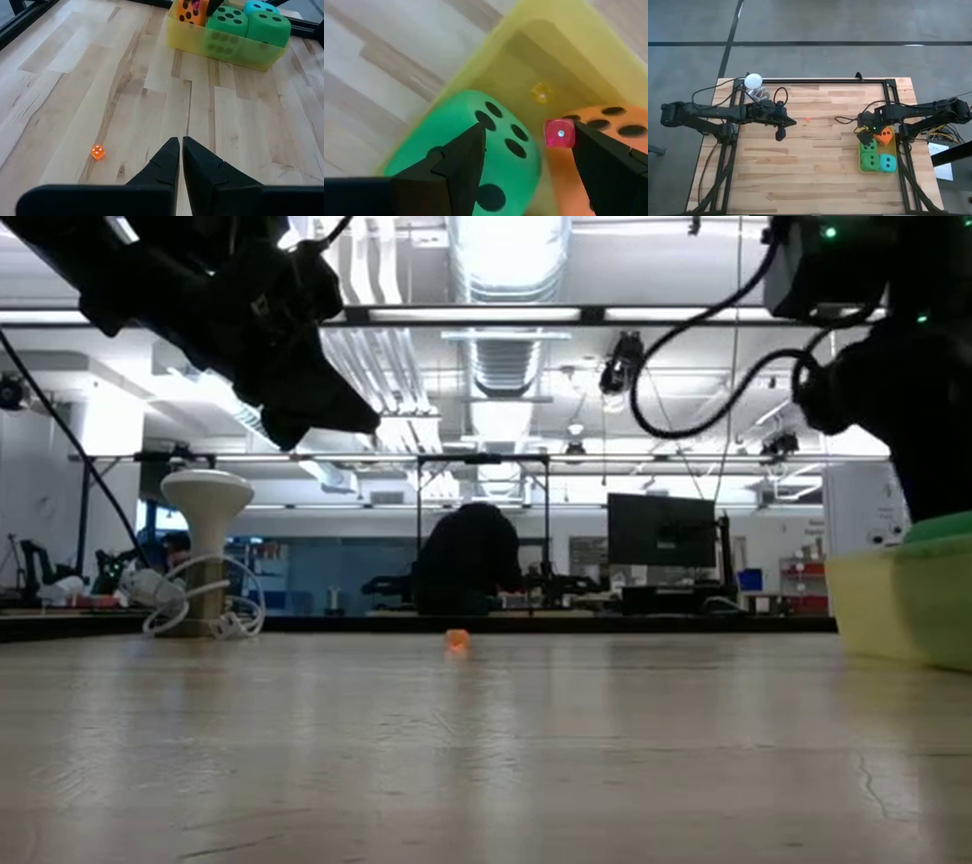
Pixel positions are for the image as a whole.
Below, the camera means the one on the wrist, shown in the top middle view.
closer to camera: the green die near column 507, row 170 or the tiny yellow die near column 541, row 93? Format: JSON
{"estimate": "green die"}

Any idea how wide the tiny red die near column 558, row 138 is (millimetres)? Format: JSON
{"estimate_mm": 15}

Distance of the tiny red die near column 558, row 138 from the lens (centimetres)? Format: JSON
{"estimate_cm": 10.3}

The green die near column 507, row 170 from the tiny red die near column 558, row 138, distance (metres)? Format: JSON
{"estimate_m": 0.035}

